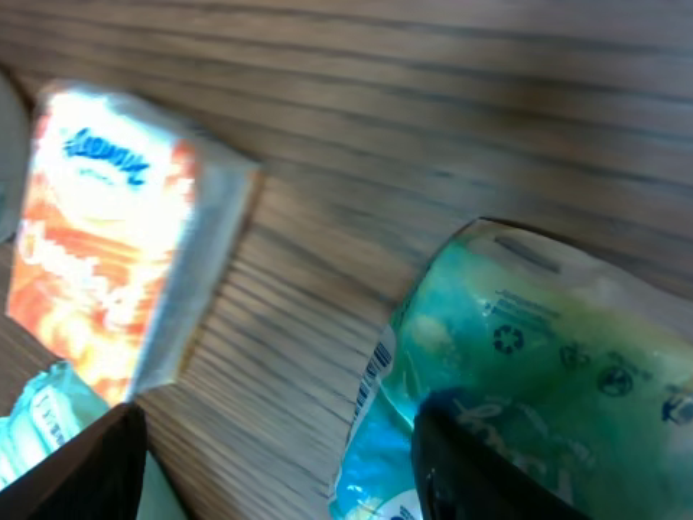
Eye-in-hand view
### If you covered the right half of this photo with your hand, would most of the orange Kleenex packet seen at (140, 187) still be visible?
yes

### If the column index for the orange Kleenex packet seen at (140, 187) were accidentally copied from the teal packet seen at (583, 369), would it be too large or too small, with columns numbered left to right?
too large

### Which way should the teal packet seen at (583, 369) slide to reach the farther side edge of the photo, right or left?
left

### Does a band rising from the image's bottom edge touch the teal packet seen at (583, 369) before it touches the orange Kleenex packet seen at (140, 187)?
yes

